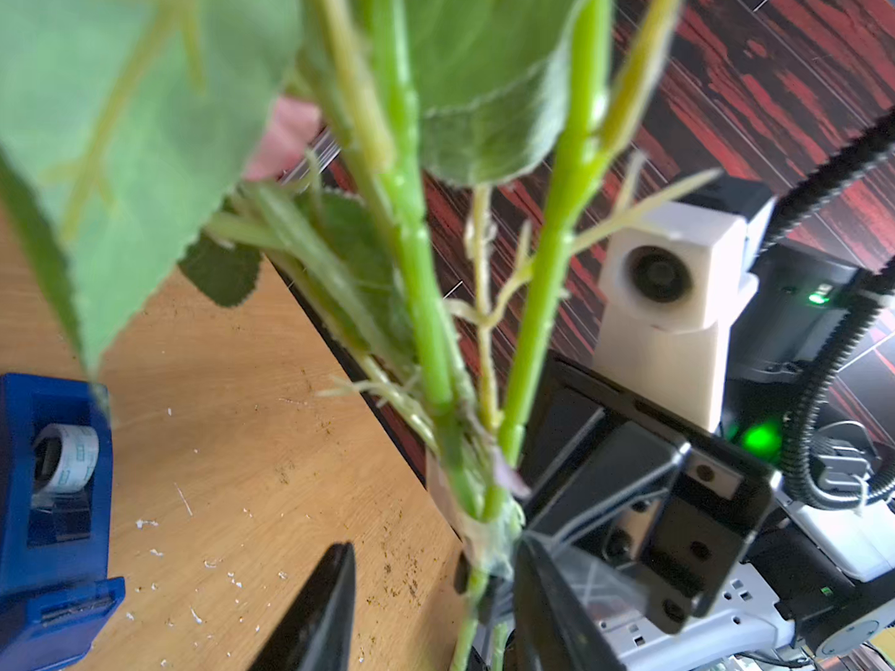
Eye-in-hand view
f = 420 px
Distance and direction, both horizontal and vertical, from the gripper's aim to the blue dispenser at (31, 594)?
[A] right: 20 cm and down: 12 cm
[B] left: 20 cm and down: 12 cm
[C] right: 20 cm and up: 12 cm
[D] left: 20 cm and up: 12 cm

B

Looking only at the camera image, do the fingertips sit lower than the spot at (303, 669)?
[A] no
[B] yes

A

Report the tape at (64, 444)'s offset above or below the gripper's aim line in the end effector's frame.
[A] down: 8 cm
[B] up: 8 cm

A

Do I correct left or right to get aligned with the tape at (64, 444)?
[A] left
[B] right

A

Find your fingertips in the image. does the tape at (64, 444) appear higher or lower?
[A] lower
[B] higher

B

